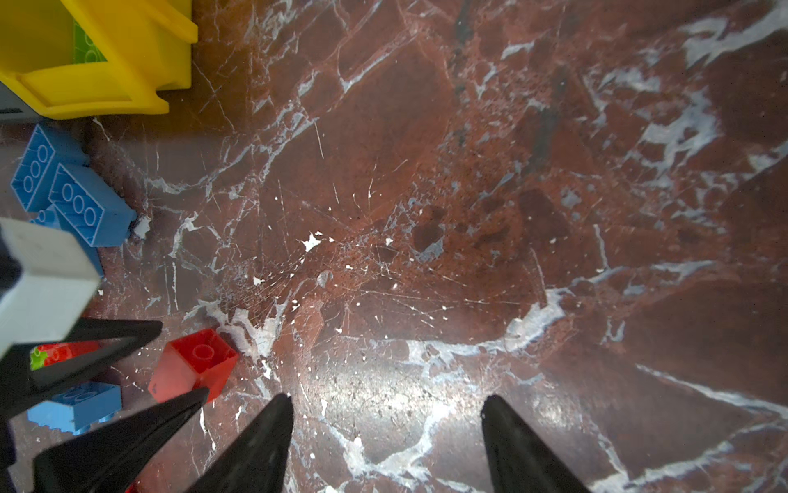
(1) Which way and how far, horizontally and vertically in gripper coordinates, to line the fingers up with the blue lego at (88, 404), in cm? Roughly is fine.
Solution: 24 cm to the left, 12 cm down.
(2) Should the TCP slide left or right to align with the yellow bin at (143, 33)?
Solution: Left.
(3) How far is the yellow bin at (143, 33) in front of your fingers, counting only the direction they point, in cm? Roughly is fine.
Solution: 14 cm.
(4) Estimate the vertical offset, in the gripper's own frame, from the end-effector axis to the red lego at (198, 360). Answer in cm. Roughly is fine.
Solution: 5 cm down.
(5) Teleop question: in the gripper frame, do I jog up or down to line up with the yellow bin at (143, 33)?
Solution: Up.
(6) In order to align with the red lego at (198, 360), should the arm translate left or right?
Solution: Left.
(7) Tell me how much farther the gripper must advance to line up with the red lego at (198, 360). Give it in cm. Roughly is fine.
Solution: 6 cm.
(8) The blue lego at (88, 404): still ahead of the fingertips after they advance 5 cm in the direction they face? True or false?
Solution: True.
